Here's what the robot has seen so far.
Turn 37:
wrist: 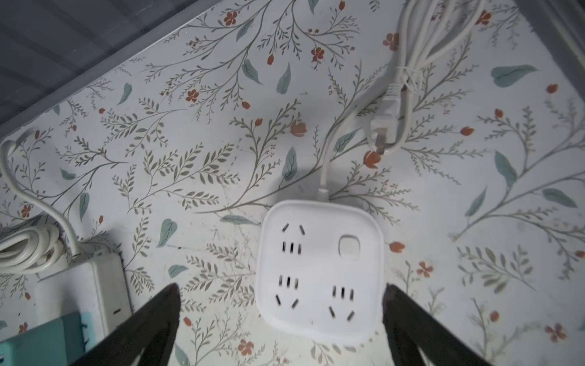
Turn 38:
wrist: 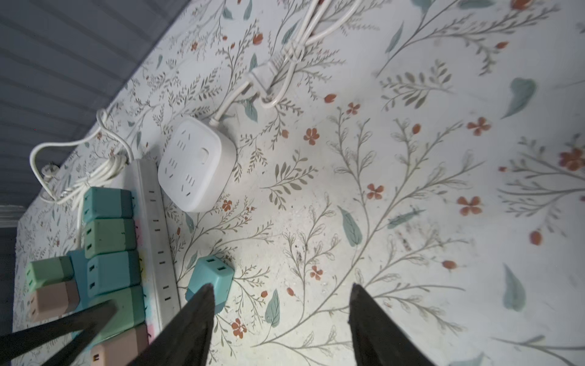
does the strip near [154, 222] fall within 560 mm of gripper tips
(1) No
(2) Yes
(2) Yes
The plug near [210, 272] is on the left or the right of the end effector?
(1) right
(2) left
(2) left
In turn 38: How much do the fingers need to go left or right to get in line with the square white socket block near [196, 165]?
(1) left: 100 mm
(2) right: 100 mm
(1) left: 100 mm
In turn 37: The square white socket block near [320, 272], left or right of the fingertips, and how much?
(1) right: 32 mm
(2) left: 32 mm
(1) right: 32 mm
